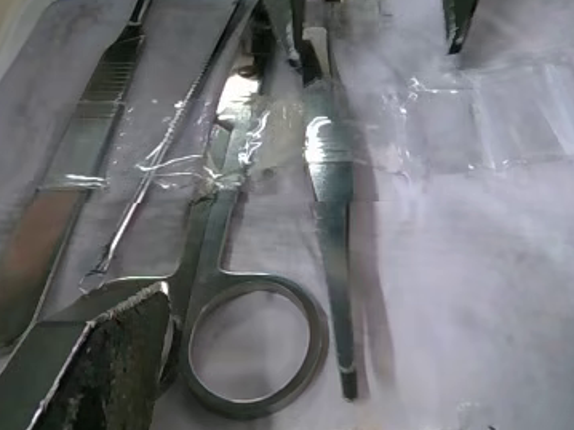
Q: I need to know if the point at [493, 175] is closer than 20 cm to the camera. Write 1 for yes and 0 for no.
A: 1
Q: I need to know if the point at [120, 230] is closer than 6 cm to the camera. Write 1 for yes and 0 for no.
A: 0
Q: I need to know if the point at [336, 80] is closer than 6.2 cm to the camera. Write 1 for yes and 0 for no.
A: 0
Q: I need to know if the scissors at [250, 304] is closer than 6 cm to the camera. Write 1 for yes and 0 for no.
A: 0
Q: I need to know if the point at [173, 322] is closer than 20 cm to the camera. Write 1 for yes and 0 for no.
A: 1
Q: I need to know if the point at [56, 307] is closer than 8 cm to the camera. Write 1 for yes and 0 for no.
A: 0
Q: How far is the scissors at [250, 304] away from the point at [56, 307]?
A: The vector from the scissors at [250, 304] to the point at [56, 307] has a length of 3.3 cm.
Q: The point at [491, 237] and the point at [235, 107]: which one is nearer to the camera?
A: The nearer to the camera, of the point at [491, 237] and the point at [235, 107], is the point at [491, 237].
